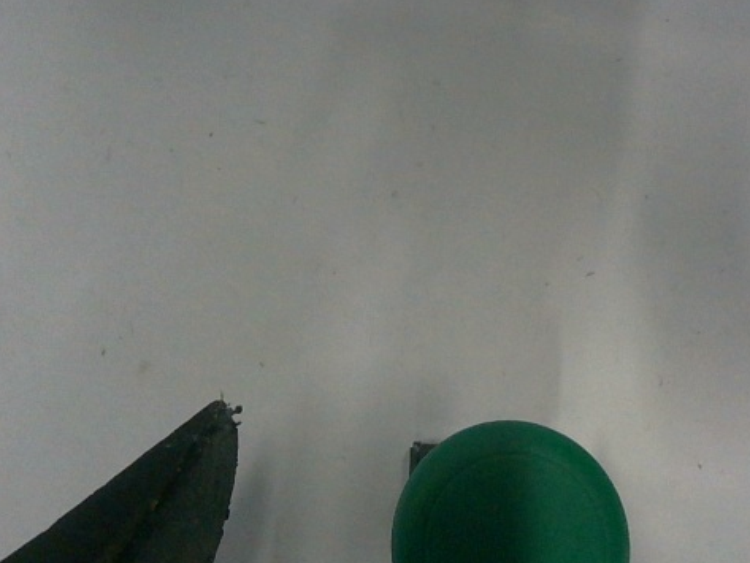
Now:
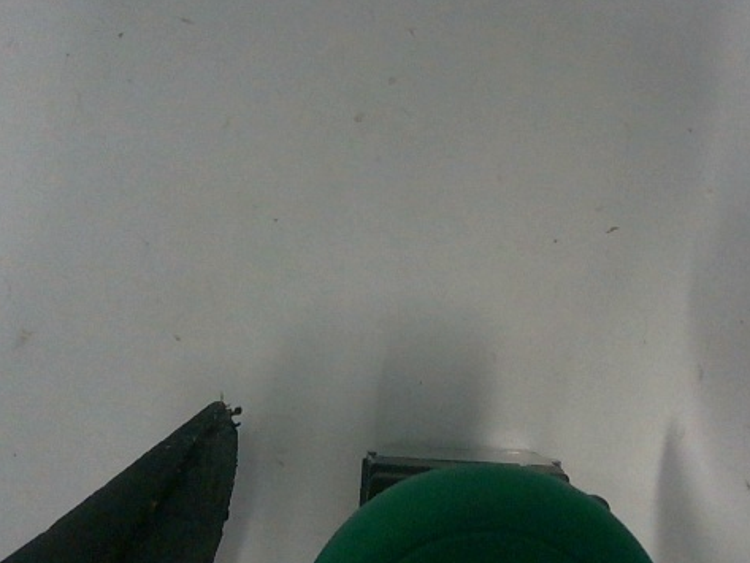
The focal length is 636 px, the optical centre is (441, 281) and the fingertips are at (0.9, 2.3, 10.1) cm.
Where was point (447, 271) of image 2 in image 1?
[465, 309]
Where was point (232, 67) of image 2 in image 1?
[297, 156]
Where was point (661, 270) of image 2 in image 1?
[628, 304]
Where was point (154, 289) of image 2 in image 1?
[243, 327]
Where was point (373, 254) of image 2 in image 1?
[409, 297]
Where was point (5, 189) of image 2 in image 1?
[127, 253]
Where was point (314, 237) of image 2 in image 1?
[364, 285]
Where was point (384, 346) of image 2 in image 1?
[419, 368]
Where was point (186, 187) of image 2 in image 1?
[265, 249]
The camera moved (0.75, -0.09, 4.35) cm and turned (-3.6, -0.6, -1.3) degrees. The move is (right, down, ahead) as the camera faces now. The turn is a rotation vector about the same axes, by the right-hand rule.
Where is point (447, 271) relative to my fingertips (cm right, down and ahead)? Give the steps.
In image 1: (465, 309)
Lens distortion: small
Without the rotation = (465, 309) rotated by (3.6, 0.6, 1.3) degrees = (471, 270)
Parallax in x = 471 - 447 = 24 px
Pixels from centre = 471 - 441 = 30 px
Depth = (focal length * move right - pixels from centre * move ahead) / parallax = (636 * 0.75 - 30 * 4.35) / 24 = (477 - 130.5) / 24 = 346.5 / 24 = 14.4 cm
Right of the camera = (x - centre x) * depth / focal length = (447 - 441) * 14.4 / 636 = 0.1 cm
Down from the camera = (y - centre y) * depth / focal length = (271 - 281) * 14.4 / 636 = -0.2 cm
Offset = (right, down, depth) - fingertips = (0.1, -0.2, 14.4) - (0.9, 2.3, 10.1) = (-0.8, -2.5, 4.3) cm
Between the fingers? no
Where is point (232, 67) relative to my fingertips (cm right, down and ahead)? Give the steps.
In image 1: (297, 156)
Lens distortion: small
Without the rotation = (297, 156) rotated by (3.6, 0.6, 1.3) degrees = (305, 111)
Parallax in x = 305 - 232 = 73 px
Pixels from centre = 305 - 441 = -136 px
Depth = (focal length * move right - pixels from centre * move ahead) / parallax = (636 * 0.75 - (-136) * 4.35) / 73 = (477 - (-591.6)) / 73 = 1068.6 / 73 = 14.6 cm
Right of the camera = (x - centre x) * depth / focal length = (232 - 441) * 14.6 / 636 = -4.8 cm
Down from the camera = (y - centre y) * depth / focal length = (67 - 281) * 14.6 / 636 = -4.9 cm
Offset = (right, down, depth) - fingertips = (-4.8, -4.9, 14.6) - (0.9, 2.3, 10.1) = (-5.7, -7.2, 4.5) cm
Between the fingers? no
